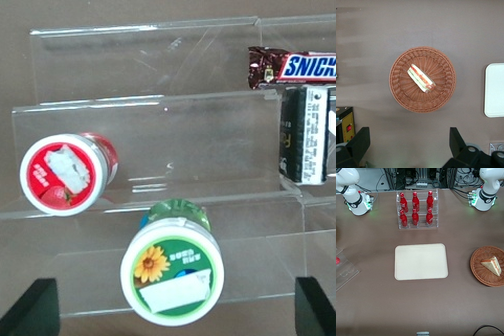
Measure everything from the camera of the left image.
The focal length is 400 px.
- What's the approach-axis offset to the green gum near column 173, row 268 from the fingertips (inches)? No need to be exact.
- Roughly 2 in ahead of the tips.
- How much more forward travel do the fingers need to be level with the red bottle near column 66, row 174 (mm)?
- That'd be 115 mm.
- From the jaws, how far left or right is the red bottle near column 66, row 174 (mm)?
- Around 82 mm left.
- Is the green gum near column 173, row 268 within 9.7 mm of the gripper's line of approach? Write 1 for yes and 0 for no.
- 0
